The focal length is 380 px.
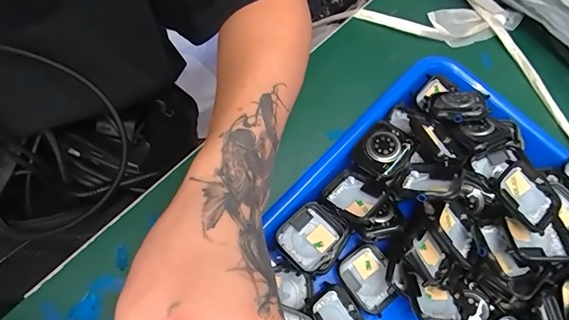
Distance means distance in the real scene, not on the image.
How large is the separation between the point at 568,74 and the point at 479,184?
8.39 inches

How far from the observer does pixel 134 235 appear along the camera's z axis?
0.28m

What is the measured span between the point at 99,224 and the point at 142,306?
0.20 m

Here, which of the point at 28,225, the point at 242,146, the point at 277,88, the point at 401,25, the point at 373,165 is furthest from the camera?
the point at 401,25

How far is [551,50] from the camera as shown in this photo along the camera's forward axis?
1.267ft

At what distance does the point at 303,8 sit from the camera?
315 mm

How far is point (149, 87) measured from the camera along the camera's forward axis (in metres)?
0.37

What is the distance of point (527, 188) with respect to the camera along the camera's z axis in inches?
10.78

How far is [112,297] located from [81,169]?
0.12 m

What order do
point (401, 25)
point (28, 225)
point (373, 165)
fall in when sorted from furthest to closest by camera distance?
point (401, 25), point (28, 225), point (373, 165)

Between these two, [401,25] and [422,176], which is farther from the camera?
[401,25]

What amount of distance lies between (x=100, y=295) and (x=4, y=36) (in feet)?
0.63

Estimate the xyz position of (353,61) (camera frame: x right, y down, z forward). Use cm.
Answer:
(6.9, -9.8, 38.2)

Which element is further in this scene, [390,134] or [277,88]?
[390,134]

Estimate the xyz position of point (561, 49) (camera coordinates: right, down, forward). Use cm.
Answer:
(27.2, -10.9, 37.7)

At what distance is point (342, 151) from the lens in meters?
0.29

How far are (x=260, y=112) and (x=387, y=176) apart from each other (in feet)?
0.36

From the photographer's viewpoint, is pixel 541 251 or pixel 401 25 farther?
pixel 401 25

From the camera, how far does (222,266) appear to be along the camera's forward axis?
0.17 m

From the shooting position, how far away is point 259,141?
22.0cm

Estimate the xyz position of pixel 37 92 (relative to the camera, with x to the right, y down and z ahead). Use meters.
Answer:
(-0.194, -0.053, 0.301)

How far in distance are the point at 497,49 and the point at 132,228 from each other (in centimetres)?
37.8

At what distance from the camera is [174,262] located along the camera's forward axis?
0.17m
